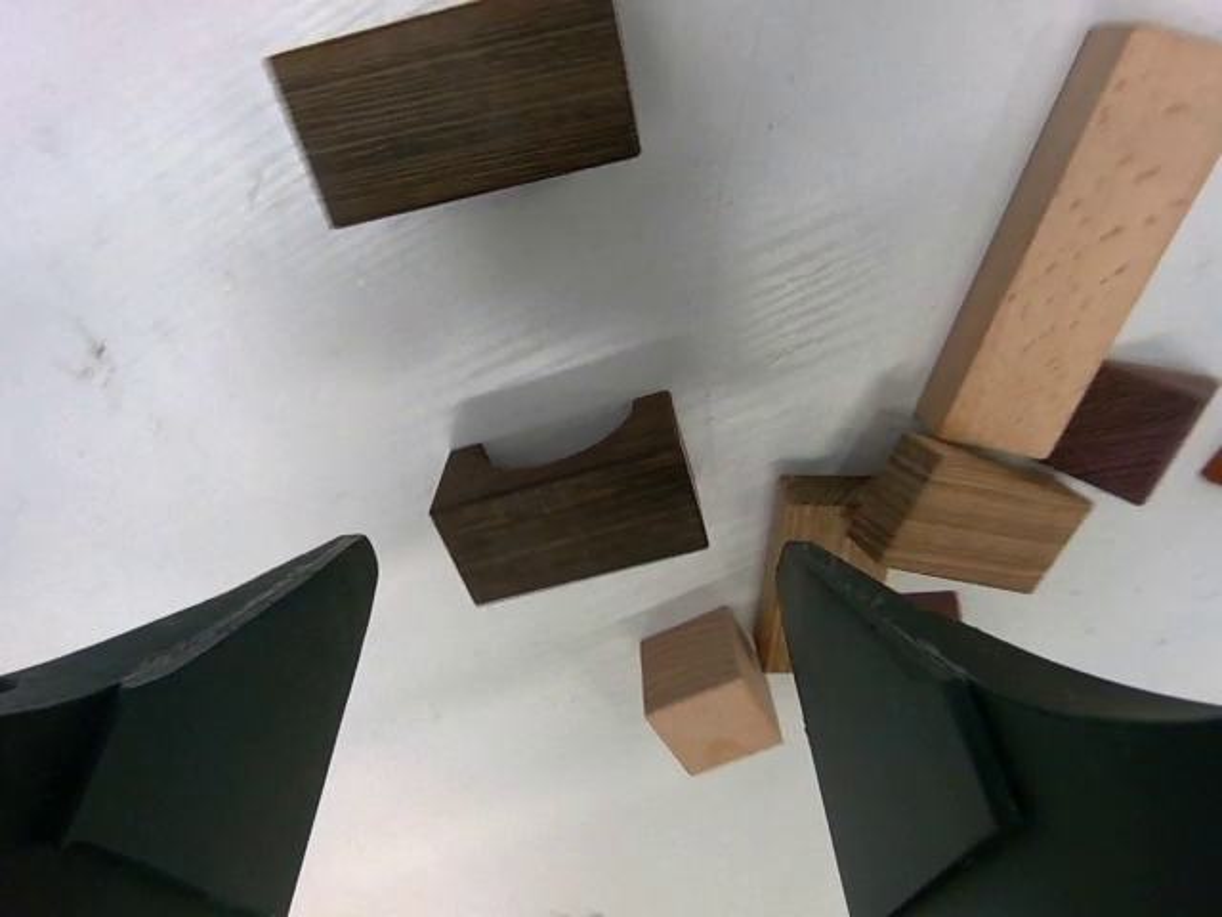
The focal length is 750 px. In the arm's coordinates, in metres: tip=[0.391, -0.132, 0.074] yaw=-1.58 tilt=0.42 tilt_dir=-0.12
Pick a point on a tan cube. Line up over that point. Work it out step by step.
Tan cube: at (711, 707)
Where the gripper would land: (575, 501)
Error right in the image ≈ 0.037 m
Error up in the image ≈ -0.066 m
Image right, in the arm's axes = (cos(yaw), sin(yaw)) = (cos(-1.58), sin(-1.58)) = (-0.009, -1.000)
Image up, in the arm's axes = (-sin(yaw), cos(yaw)) = (1.000, -0.009)
Move = error right · image right + error up · image up = 0.037 · (-0.009, -1.000) + (-0.066) · (1.000, -0.009) = (-0.066, -0.036) m
New position = tip + move = (0.391, -0.132) + (-0.066, -0.036) = (0.325, -0.168) m
Length of the move = √((-0.066)² + (-0.036)²) = 0.075 m
Lined up to begin with (within 0.02 m)? 0.075 ≥ 0.02, so no
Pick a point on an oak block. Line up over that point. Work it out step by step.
Oak block: at (951, 514)
Where the gripper would land: (575, 501)
Error right in the image ≈ 0.088 m
Error up in the image ≈ -0.004 m
Image right, in the arm's axes = (cos(yaw), sin(yaw)) = (cos(-1.58), sin(-1.58)) = (-0.009, -1.000)
Image up, in the arm's axes = (-sin(yaw), cos(yaw)) = (1.000, -0.009)
Move = error right · image right + error up · image up = 0.088 · (-0.009, -1.000) + (-0.004) · (1.000, -0.009) = (-0.005, -0.088) m
New position = tip + move = (0.391, -0.132) + (-0.005, -0.088) = (0.386, -0.220) m
Length of the move = √((-0.005)² + (-0.088)²) = 0.088 m
Lined up to begin with (within 0.02 m)? 0.088 ≥ 0.02, so no
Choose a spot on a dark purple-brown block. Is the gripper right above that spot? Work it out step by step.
Dark purple-brown block: at (1135, 419)
Where the gripper would land: (575, 501)
Error right in the image ≈ 0.136 m
Error up in the image ≈ 0.014 m
Image right, in the arm's axes = (cos(yaw), sin(yaw)) = (cos(-1.58), sin(-1.58)) = (-0.009, -1.000)
Image up, in the arm's axes = (-sin(yaw), cos(yaw)) = (1.000, -0.009)
Move = error right · image right + error up · image up = 0.136 · (-0.009, -1.000) + 0.014 · (1.000, -0.009) = (0.013, -0.136) m
New position = tip + move = (0.391, -0.132) + (0.013, -0.136) = (0.404, -0.268) m
Length of the move = √(0.013² + (-0.136)²) = 0.137 m
Lined up (within 0.02 m)? 0.137 ≥ 0.02, so no
